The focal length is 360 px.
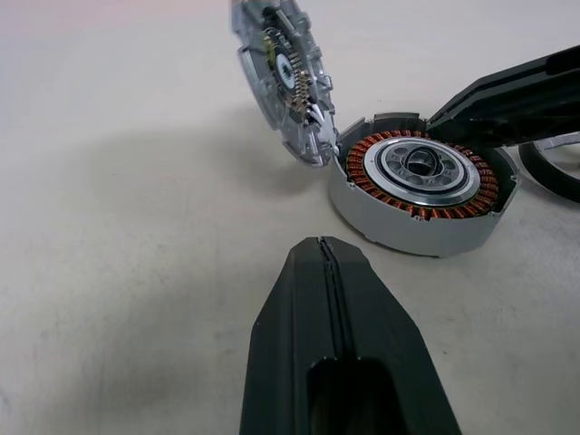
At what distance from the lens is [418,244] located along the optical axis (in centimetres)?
15.7

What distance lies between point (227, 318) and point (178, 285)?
2.7cm

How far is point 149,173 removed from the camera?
0.204 m

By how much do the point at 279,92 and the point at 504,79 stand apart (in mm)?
91

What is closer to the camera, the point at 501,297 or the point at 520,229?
the point at 501,297

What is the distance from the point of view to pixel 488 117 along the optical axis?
14.3 centimetres

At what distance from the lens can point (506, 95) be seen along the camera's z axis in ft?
0.452

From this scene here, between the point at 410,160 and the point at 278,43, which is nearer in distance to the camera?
the point at 278,43

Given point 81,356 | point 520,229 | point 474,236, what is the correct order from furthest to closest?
point 520,229
point 474,236
point 81,356

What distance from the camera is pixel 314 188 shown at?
0.652ft

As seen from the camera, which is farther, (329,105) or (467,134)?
(329,105)

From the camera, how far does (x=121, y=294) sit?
150 mm

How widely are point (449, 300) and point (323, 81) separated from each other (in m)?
0.125

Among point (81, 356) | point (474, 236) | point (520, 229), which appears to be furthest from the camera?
point (520, 229)

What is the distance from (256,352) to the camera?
6.4cm

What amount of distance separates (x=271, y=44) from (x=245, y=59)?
31 mm

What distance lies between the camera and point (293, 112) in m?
0.150

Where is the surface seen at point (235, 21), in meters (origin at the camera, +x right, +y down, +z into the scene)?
(-0.018, -0.069, 0.124)

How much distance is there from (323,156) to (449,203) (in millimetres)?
61

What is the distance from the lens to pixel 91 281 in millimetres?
154

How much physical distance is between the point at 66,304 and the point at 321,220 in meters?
0.119

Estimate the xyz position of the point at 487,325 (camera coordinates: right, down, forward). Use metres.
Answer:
(0.079, 0.043, 0.140)

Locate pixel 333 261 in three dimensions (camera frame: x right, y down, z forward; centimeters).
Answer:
(1.0, 1.0, 8.0)
